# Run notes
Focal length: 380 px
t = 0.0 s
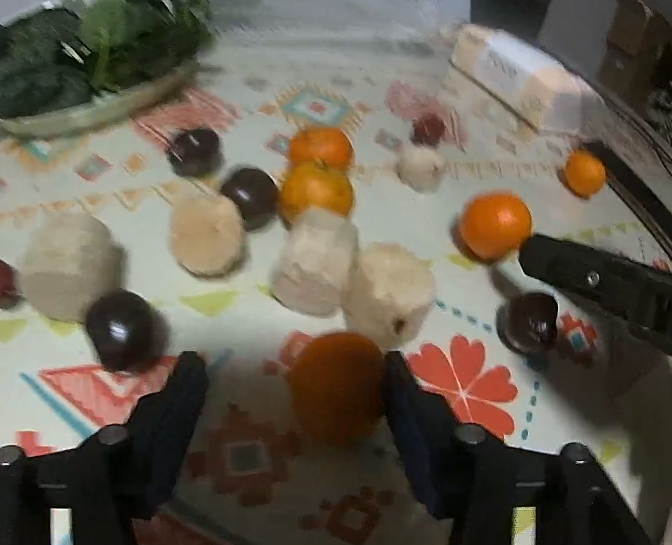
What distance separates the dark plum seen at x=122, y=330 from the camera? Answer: 103 millimeters
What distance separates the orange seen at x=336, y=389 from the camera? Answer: 100 millimeters
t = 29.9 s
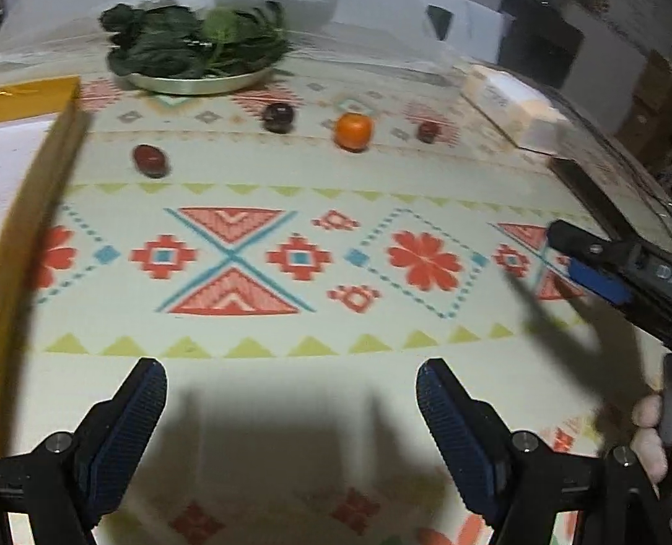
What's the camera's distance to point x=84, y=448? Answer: 64 millimeters
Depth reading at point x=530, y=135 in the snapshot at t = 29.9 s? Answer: 404 millimeters
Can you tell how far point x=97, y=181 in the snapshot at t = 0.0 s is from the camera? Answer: 168 millimeters
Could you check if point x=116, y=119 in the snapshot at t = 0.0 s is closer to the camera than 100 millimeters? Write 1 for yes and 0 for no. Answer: 0
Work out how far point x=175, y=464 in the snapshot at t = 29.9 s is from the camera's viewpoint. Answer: 132 millimeters
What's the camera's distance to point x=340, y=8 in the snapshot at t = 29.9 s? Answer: 433 millimeters
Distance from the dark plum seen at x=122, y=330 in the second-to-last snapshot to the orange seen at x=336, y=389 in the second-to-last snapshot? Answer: 67 millimeters
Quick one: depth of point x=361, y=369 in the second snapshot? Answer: 185 millimeters
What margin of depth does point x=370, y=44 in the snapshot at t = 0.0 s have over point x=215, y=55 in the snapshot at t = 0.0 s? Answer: 57 millimeters
